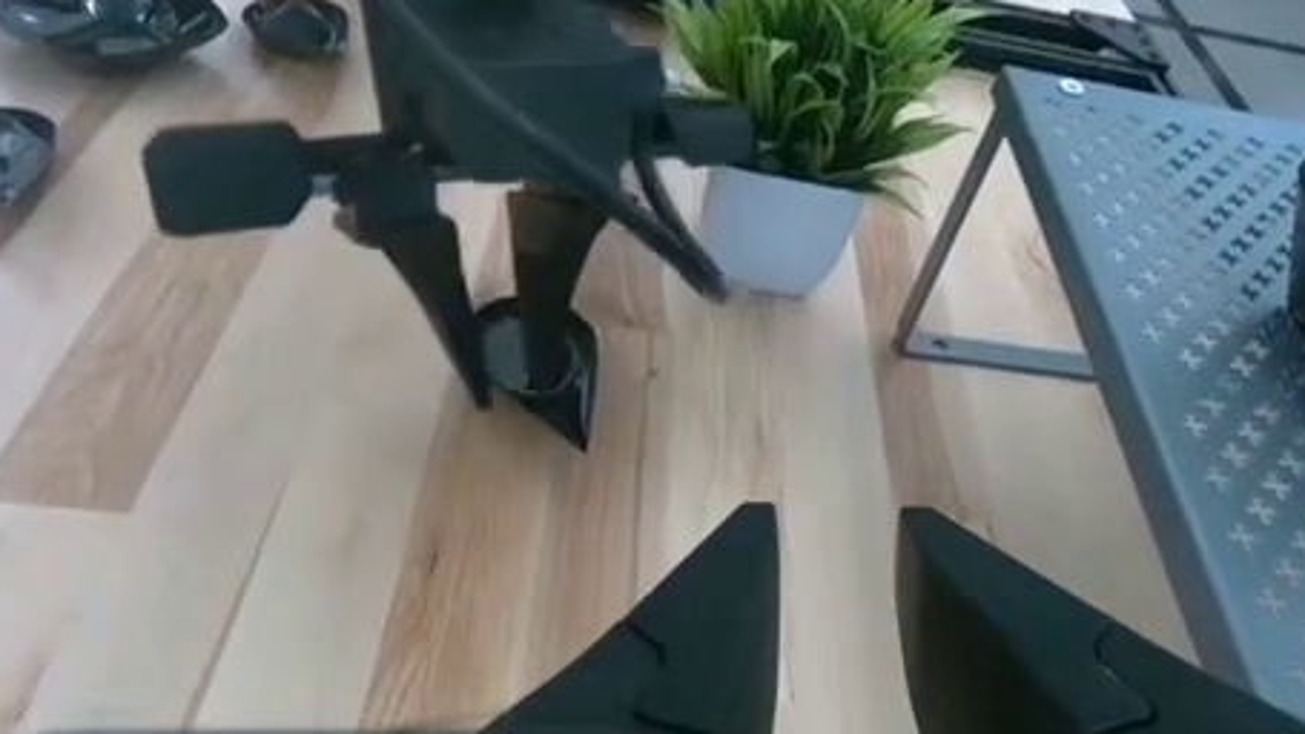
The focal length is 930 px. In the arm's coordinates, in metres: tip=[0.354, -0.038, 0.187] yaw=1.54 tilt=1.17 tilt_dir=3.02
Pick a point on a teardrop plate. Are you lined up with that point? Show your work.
Teardrop plate: at (540, 371)
Spot straight below the gripper: below the image
Error right in the image ≈ -0.055 m
Error up in the image ≈ 0.186 m
Image right, in the arm's axes = (cos(yaw), sin(yaw)) = (cos(1.54), sin(1.54)) = (0.031, 1.000)
Image up, in the arm's axes = (-sin(yaw), cos(yaw)) = (-1.000, 0.031)
Move = error right × image right + error up × image up = -0.055 × (0.031, 1.000) + 0.186 × (-1.000, 0.031) = (-0.188, -0.049) m
Goal = tip + move = (0.354, -0.038) + (-0.188, -0.049) = (0.166, -0.087) m
Distance to move = √((-0.188)² + (-0.049)²) = 0.194 m
Lined up (within 0.02 m)? 0.194 ≥ 0.02, so no
